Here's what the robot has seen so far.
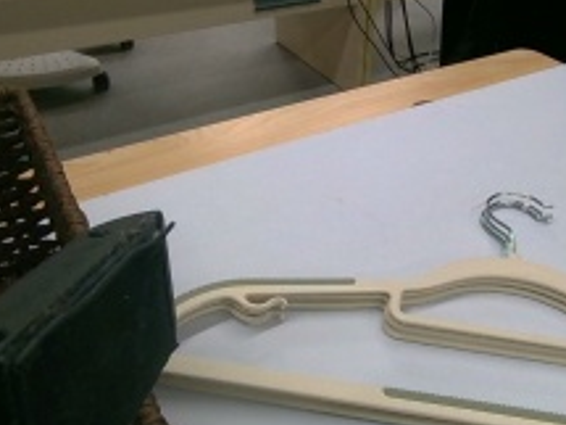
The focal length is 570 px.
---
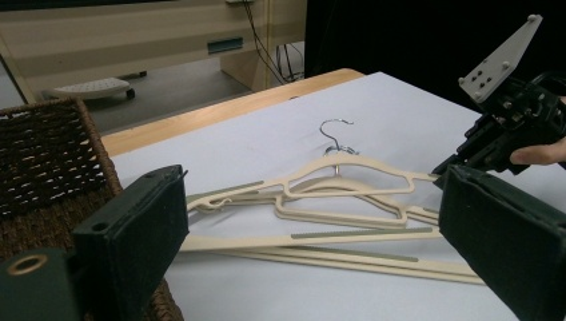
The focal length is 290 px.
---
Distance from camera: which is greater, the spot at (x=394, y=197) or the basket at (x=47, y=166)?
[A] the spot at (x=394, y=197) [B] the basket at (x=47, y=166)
A
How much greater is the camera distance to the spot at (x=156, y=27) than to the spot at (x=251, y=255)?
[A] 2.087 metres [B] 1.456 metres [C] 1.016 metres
C
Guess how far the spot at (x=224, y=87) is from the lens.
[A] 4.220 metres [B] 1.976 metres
B
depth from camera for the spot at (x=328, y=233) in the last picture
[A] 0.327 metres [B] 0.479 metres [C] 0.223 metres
A
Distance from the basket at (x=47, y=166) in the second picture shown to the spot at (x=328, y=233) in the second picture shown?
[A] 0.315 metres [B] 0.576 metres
A
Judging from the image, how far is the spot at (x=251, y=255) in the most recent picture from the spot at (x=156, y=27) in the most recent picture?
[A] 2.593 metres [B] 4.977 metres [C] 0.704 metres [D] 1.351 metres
D
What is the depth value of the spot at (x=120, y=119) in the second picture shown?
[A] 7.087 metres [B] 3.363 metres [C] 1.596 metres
C
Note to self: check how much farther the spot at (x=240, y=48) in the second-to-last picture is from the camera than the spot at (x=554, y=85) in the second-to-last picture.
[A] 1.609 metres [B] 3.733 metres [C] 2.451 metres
A
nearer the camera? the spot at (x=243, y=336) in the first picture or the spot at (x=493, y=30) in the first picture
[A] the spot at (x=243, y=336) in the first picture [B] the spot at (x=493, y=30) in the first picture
A
